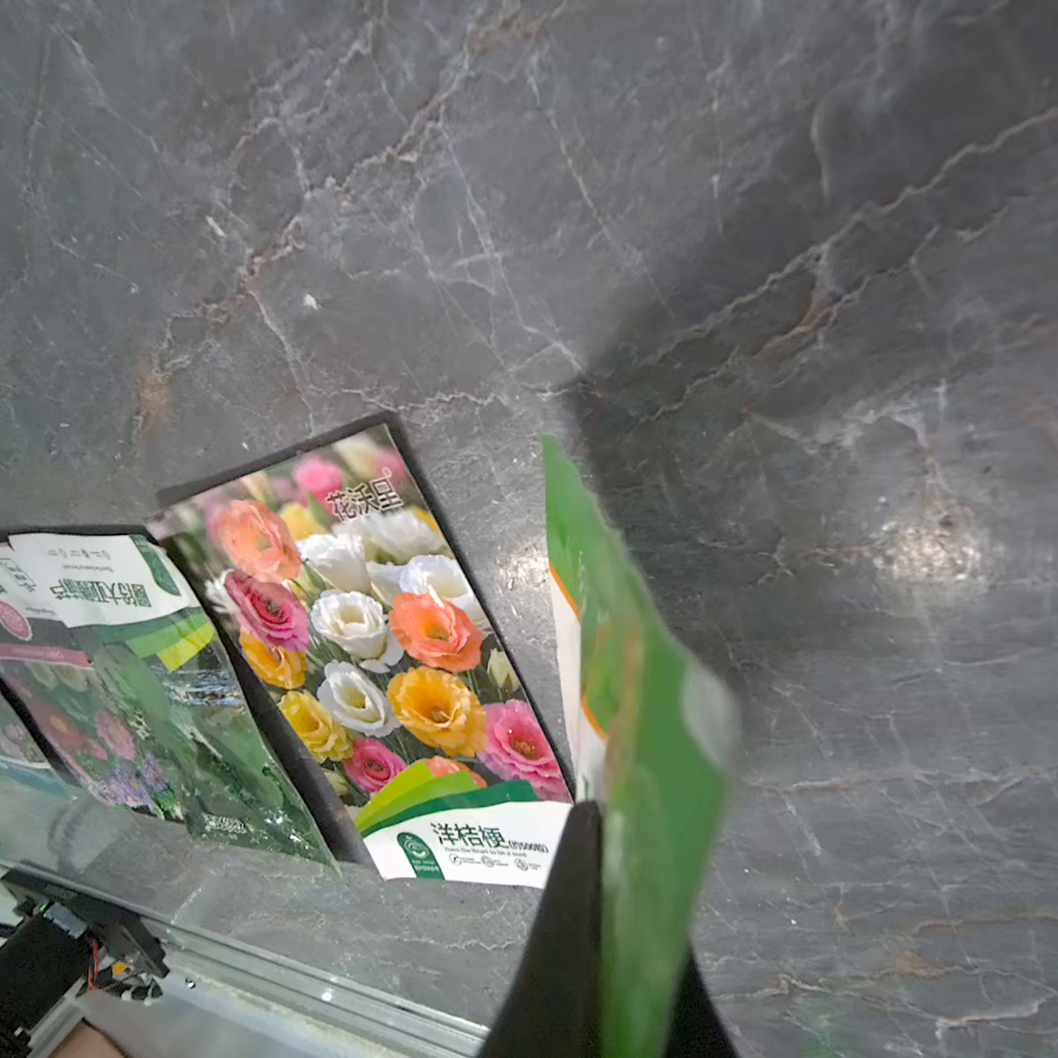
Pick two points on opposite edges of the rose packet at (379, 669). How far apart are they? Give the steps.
True size ≈ 17.8 cm
Edges: (260, 464), (503, 882)
Size in pixels = √((503 - 260)² + (882 - 464)²) = 484 px
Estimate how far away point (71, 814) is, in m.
0.401
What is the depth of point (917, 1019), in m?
0.191
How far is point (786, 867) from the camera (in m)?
0.181
